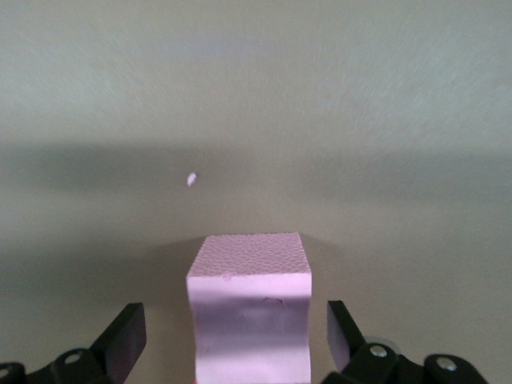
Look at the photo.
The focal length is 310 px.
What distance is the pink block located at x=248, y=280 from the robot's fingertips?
3.4 centimeters

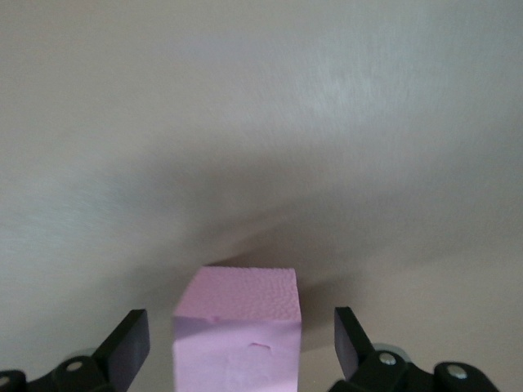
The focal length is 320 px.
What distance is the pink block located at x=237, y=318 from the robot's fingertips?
2.7 centimeters

